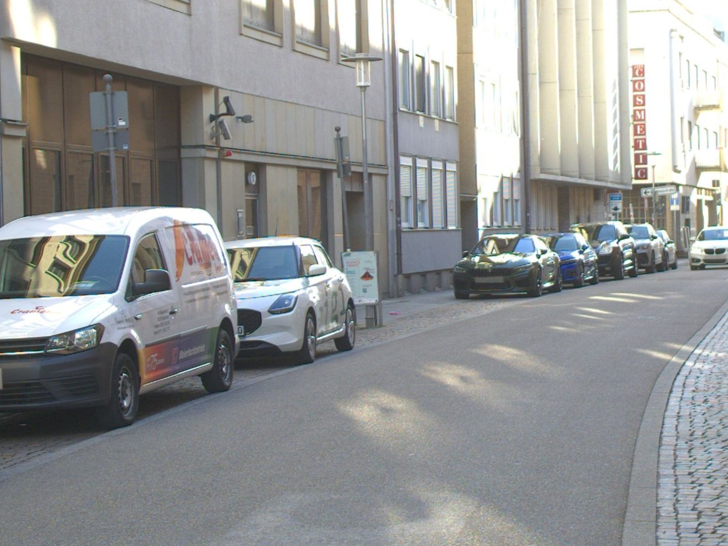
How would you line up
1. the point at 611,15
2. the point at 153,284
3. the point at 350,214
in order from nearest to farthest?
1. the point at 153,284
2. the point at 350,214
3. the point at 611,15

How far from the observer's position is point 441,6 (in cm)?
4529

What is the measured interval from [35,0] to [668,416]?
433 inches

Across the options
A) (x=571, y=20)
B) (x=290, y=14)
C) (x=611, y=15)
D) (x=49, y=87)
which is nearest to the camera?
(x=49, y=87)

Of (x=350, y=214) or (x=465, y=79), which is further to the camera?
(x=465, y=79)

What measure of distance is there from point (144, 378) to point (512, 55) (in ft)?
129

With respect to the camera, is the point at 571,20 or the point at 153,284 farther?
the point at 571,20

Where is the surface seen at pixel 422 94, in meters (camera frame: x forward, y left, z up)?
(43.76, -1.35, 4.09)

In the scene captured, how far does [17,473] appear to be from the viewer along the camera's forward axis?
12.8 meters

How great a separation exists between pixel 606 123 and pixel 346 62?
32351mm

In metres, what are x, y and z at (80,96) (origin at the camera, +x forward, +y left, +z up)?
(25.59, 3.83, 2.37)

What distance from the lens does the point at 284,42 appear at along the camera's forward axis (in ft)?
110

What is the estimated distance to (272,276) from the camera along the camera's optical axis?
22277 mm

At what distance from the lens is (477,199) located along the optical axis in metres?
48.7

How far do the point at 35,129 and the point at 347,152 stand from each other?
14.6m

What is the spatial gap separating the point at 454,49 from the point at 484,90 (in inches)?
189

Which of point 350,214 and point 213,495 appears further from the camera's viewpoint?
point 350,214

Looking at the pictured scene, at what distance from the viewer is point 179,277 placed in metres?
16.0

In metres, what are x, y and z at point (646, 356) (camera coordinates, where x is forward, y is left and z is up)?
(21.43, -3.18, -0.93)

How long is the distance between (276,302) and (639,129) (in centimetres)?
5830

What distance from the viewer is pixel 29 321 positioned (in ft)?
49.5

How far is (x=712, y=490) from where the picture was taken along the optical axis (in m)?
11.2

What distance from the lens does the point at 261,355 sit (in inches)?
843
